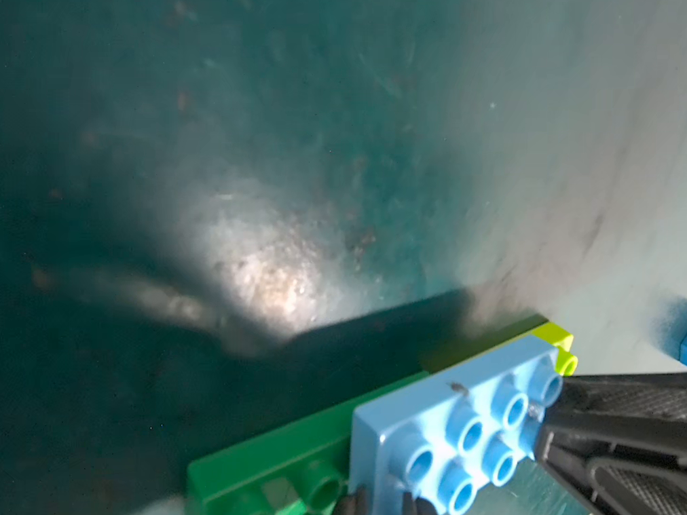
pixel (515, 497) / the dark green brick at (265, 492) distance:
7 inches
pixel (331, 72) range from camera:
3 inches
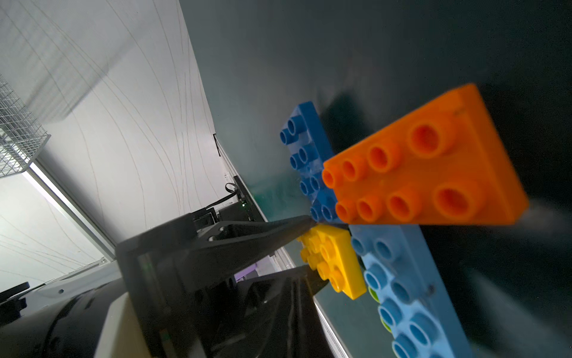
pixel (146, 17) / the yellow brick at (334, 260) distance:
24 inches
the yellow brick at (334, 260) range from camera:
4 inches
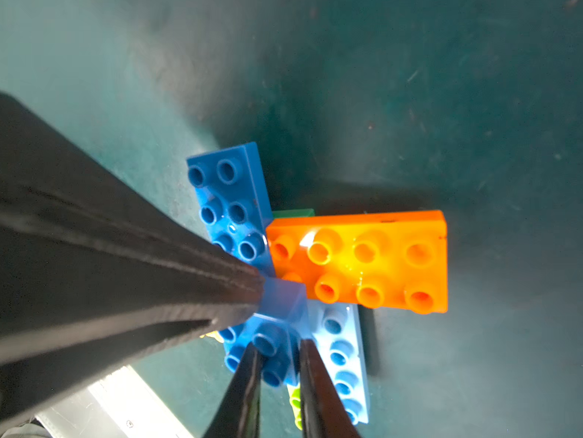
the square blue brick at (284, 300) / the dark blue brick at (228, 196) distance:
2 inches
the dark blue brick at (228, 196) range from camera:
4 inches
